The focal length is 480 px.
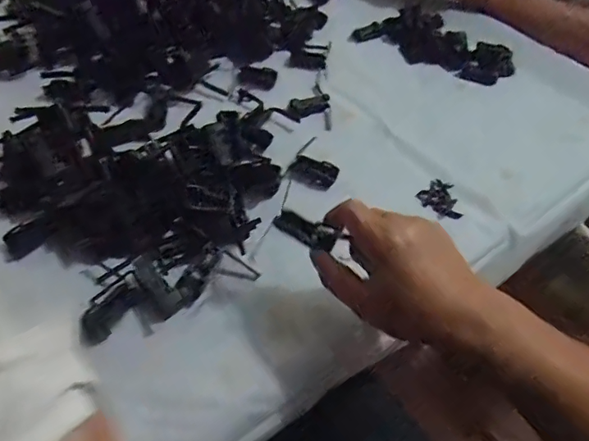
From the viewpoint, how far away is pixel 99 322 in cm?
34.9

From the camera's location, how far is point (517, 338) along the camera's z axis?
0.986 feet

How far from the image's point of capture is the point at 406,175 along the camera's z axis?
1.614ft

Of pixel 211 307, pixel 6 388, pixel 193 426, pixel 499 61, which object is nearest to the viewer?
pixel 6 388

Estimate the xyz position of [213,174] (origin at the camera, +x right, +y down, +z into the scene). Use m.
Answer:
(-0.073, -0.042, 0.436)

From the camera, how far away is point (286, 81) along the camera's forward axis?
56.9 centimetres

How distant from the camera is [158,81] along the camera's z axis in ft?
1.802

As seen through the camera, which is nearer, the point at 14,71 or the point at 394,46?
the point at 14,71

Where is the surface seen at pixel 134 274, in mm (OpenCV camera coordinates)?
(-122, 41, 371)

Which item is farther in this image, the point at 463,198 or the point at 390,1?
the point at 390,1

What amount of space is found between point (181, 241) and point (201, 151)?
0.089 metres

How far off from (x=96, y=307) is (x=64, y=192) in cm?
11.4

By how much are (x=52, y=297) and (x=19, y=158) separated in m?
0.132

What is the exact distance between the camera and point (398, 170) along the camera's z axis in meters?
0.496

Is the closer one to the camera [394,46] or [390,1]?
[394,46]

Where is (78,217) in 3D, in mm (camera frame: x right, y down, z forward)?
(-182, -2, 407)

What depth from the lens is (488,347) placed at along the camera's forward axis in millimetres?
293

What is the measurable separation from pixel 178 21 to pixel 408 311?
44.9 centimetres

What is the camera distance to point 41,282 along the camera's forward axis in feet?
1.223

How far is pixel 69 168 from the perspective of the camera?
415mm

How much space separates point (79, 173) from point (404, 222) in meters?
0.279

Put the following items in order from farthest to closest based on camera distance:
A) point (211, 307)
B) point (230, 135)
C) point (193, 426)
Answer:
point (230, 135) → point (211, 307) → point (193, 426)

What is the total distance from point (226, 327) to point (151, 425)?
83 millimetres
